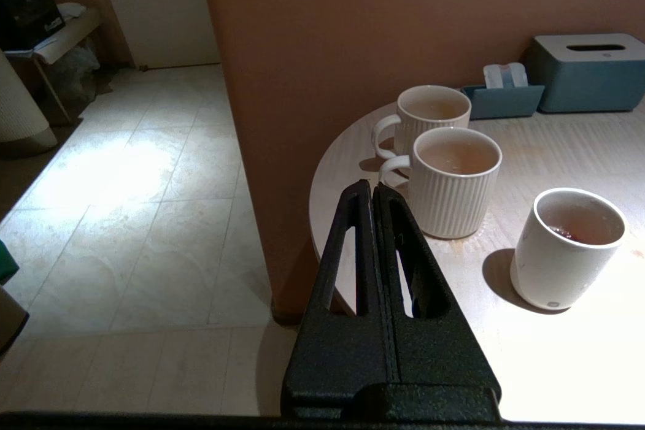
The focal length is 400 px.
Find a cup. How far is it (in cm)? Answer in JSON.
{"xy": [453, 161], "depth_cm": 48.3}
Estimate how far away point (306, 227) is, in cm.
98.8
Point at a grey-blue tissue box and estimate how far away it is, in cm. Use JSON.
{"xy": [595, 70], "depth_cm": 61.5}
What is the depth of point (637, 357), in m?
0.35
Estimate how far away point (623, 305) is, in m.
0.40
